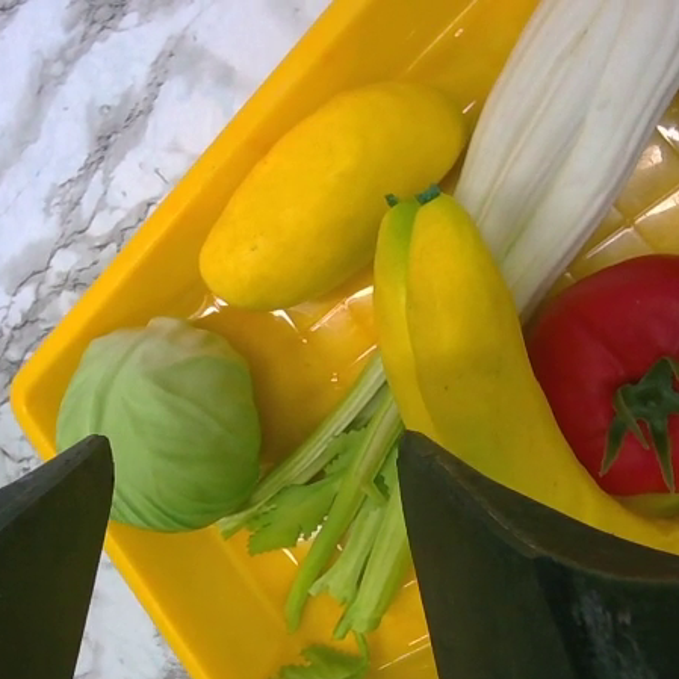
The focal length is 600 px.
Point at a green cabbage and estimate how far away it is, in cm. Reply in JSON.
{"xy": [161, 424], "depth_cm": 24.1}
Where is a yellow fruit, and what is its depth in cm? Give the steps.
Location: (327, 189)
Edge pixels: (232, 304), (422, 88)
Size in pixels = √((422 − 232)² + (304 − 88)²) = 288 px
True size ≈ 10.9 cm
Distance = focal length × true size ÷ size in pixels = 600 × 10.9 ÷ 288 = 22.7 cm
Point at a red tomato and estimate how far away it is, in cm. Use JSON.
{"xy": [644, 371], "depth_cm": 17.9}
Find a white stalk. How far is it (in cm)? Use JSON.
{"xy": [584, 136], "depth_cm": 19.3}
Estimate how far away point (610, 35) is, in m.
0.183
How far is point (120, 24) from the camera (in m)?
0.312
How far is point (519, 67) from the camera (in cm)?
20.2
